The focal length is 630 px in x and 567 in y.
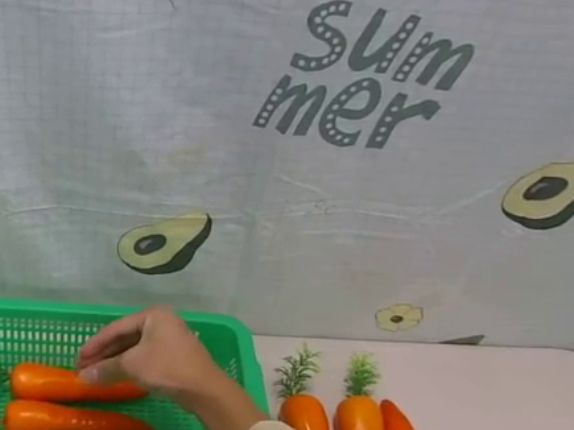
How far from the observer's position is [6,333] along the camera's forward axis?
23.16 inches

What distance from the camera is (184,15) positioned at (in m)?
0.49

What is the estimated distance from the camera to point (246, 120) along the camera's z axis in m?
0.56

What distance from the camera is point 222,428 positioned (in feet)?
1.50

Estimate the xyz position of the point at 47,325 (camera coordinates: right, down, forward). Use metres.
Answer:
(-0.236, 0.125, 0.599)

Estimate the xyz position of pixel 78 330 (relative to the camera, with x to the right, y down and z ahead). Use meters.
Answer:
(-0.207, 0.131, 0.611)

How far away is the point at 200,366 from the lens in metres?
0.48

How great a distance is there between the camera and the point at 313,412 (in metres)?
0.65

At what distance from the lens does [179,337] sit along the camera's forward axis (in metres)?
0.50

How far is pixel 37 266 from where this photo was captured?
607mm

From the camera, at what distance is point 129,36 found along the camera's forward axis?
48.5 centimetres

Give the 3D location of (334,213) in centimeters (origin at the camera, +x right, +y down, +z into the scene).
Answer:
(4.3, -0.1, 65.3)
